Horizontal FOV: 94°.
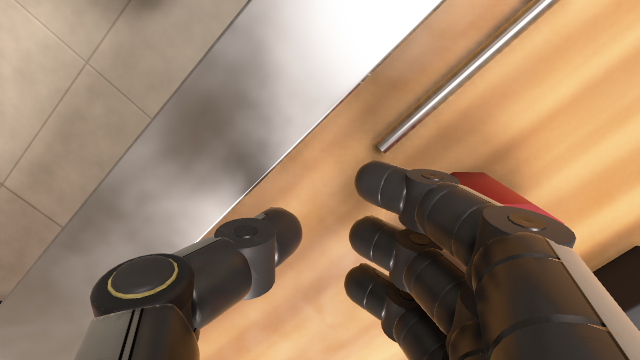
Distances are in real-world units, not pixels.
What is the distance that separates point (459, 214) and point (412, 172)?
0.03 metres

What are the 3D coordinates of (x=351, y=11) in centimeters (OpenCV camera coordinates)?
(1.4, -7.3, 12.9)

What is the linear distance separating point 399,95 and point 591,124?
0.394 ft

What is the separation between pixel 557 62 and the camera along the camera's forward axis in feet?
0.56

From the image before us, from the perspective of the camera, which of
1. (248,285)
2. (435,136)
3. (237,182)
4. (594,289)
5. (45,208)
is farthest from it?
(45,208)

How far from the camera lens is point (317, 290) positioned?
9.02 inches

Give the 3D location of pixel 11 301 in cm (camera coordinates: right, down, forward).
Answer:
(-19.2, 7.6, 18.6)

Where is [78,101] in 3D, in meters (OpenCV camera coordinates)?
(-0.830, -0.270, 1.028)

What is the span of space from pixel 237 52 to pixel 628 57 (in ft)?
0.71

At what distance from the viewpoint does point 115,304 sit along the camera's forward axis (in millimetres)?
84

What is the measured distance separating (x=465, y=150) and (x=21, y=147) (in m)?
1.48

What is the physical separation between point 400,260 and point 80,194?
1.40 m

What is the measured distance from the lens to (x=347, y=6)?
0.13 m

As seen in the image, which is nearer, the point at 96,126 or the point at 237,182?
the point at 237,182

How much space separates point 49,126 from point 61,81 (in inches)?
6.90

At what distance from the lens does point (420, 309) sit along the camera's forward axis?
134 millimetres

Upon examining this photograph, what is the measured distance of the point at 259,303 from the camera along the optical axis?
0.768 feet

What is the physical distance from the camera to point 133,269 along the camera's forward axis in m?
0.09

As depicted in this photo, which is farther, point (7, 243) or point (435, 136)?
point (7, 243)

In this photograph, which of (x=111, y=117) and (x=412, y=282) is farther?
(x=111, y=117)

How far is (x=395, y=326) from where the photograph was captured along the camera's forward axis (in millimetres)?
136

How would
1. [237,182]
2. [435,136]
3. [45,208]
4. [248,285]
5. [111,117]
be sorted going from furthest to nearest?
[45,208], [111,117], [435,136], [237,182], [248,285]

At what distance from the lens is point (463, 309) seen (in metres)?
0.10
